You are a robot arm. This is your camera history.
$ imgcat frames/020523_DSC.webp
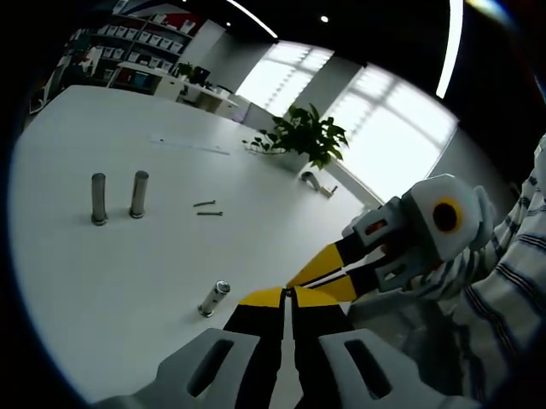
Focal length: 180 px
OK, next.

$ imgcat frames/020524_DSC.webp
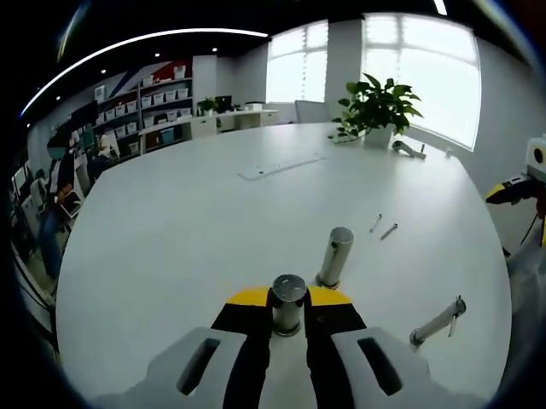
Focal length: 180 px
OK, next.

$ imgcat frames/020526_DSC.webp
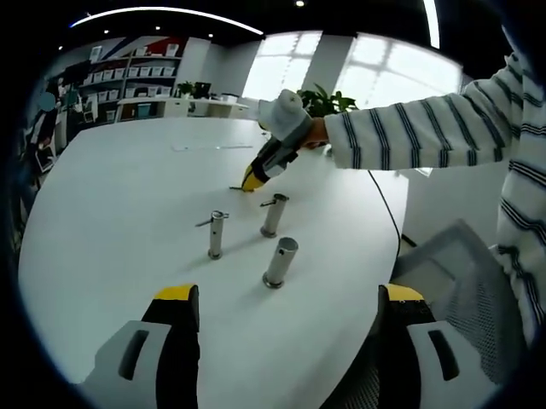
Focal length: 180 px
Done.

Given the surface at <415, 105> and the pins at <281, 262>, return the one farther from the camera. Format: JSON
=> {"result": "surface at <415, 105>"}
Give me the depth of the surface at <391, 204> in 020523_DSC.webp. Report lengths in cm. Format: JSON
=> {"result_cm": 14.8}
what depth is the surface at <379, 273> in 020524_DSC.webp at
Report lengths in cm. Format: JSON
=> {"result_cm": 17.6}
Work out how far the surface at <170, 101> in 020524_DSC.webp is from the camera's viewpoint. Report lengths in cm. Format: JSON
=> {"result_cm": 337.4}
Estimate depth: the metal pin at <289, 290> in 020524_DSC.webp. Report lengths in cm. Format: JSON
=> {"result_cm": 9.7}
